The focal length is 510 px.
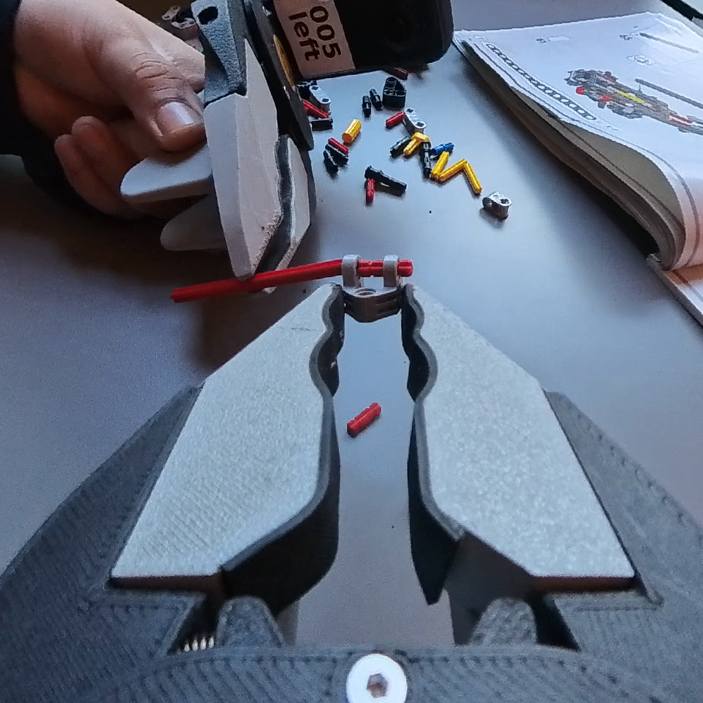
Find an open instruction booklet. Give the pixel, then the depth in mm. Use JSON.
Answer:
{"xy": [686, 141], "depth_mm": 271}

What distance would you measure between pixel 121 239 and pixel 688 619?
0.267m

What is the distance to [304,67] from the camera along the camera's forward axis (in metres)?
0.259

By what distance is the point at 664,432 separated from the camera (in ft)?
0.648

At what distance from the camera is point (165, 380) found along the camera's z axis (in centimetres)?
21.2

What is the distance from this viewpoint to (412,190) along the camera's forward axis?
28.1 centimetres

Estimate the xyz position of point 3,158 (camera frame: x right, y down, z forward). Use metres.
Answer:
(-0.197, -0.111, 0.294)

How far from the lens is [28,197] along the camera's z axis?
0.274 meters

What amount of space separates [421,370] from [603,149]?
22.2 centimetres

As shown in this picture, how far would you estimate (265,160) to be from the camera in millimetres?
170

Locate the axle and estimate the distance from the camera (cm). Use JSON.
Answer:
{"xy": [254, 282], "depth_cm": 15.7}

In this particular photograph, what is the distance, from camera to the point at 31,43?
0.712 ft

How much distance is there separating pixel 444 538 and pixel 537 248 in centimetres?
21.9

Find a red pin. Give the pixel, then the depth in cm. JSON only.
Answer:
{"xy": [364, 418], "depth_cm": 19.6}

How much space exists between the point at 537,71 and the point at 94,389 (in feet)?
1.097

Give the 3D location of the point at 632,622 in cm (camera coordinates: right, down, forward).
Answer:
(3.3, 3.1, 5.9)

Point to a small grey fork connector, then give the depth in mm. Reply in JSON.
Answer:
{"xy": [368, 291], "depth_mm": 140}

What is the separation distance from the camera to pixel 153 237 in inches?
10.17
